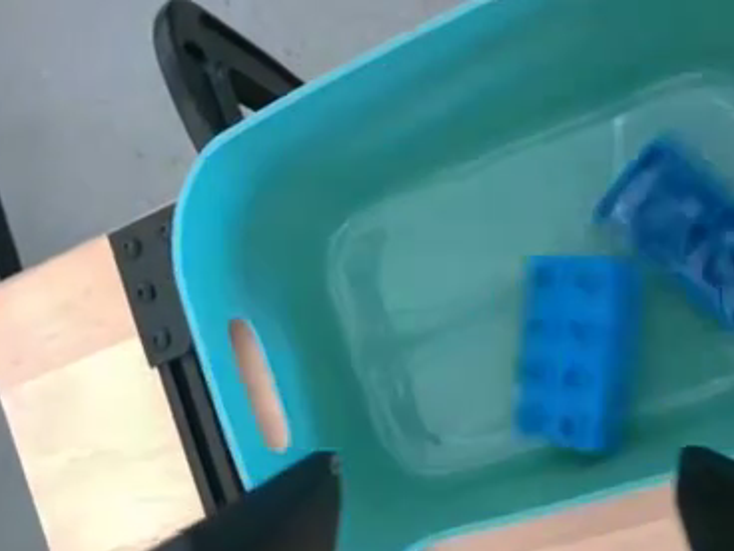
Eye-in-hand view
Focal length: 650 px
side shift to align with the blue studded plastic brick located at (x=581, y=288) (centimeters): right: 3.3
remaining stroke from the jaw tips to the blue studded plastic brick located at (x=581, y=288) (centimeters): 11.8
